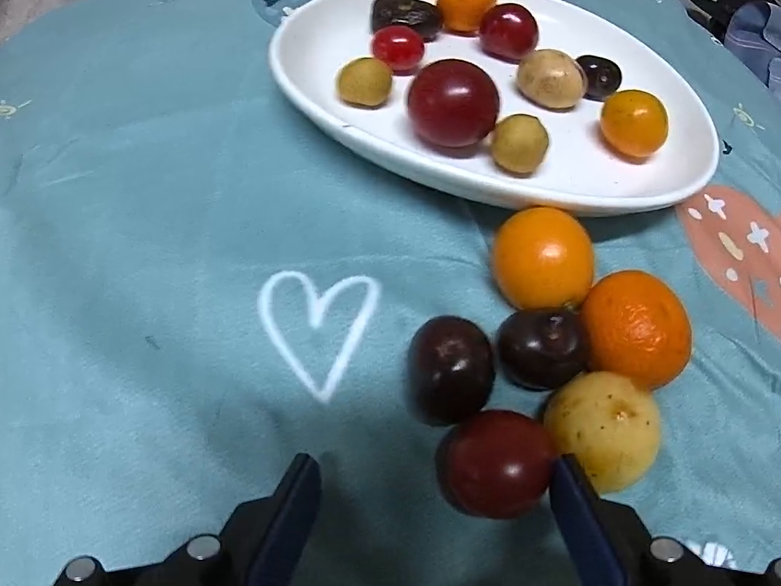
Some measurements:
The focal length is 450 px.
> If the image is given a quarter turn counterclockwise, would the dark fruit at (449,354) end up below or above the white heart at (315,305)?
above
> If someone at the camera is told to take the rightmost of the two, which do they pick, the white heart or the dark fruit at (449,354)?
the dark fruit
> Would swinging the camera right bring the white plate at (583,176) closer to the middle of the image?
yes
